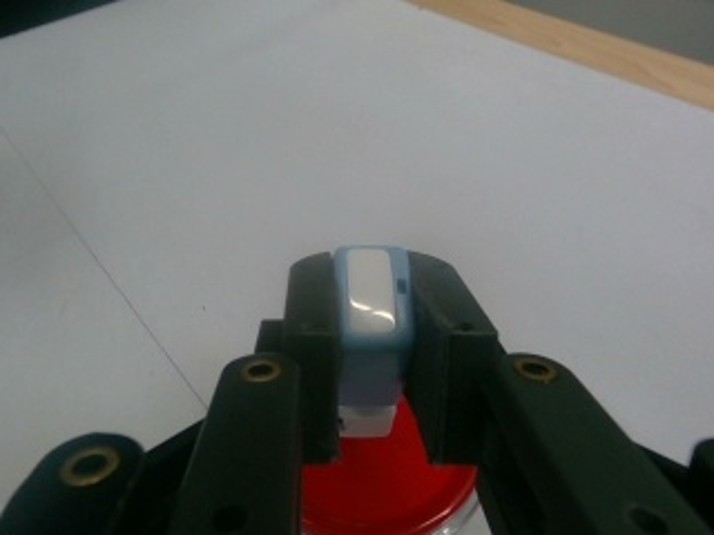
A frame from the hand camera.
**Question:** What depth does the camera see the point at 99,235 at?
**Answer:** I'd say 216 mm.

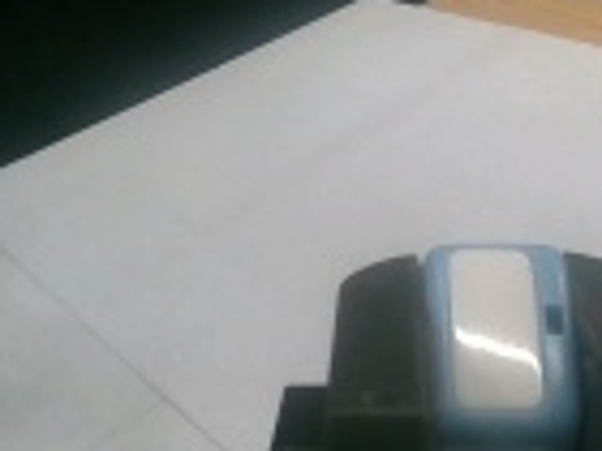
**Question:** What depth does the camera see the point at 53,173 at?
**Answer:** I'd say 504 mm.

